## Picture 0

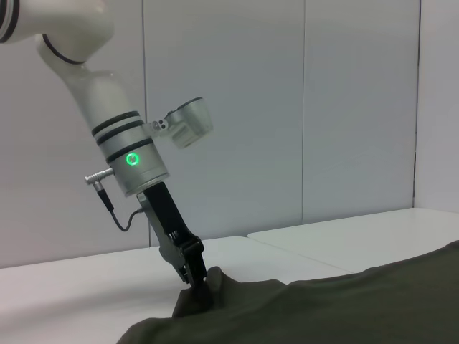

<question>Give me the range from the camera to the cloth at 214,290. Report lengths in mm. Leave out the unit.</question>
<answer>565</answer>
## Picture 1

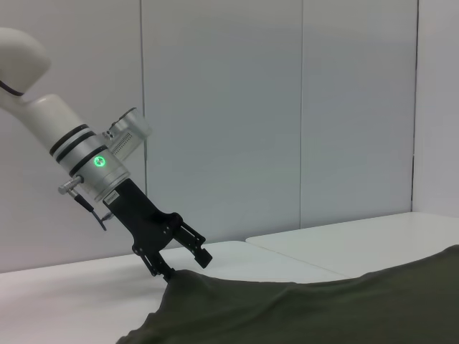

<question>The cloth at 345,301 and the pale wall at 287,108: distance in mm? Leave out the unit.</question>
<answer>555</answer>
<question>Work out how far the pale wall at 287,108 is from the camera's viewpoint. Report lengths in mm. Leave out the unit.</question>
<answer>1016</answer>
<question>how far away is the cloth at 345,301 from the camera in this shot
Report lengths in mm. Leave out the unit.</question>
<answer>560</answer>
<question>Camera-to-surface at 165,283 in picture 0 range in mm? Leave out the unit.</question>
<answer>641</answer>
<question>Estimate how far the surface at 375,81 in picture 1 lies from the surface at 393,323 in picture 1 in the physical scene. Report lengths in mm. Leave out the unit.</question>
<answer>802</answer>
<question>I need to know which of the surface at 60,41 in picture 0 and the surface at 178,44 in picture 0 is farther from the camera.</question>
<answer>surface at 178,44 in picture 0</answer>
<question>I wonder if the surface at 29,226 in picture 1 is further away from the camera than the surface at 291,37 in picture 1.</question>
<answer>no</answer>
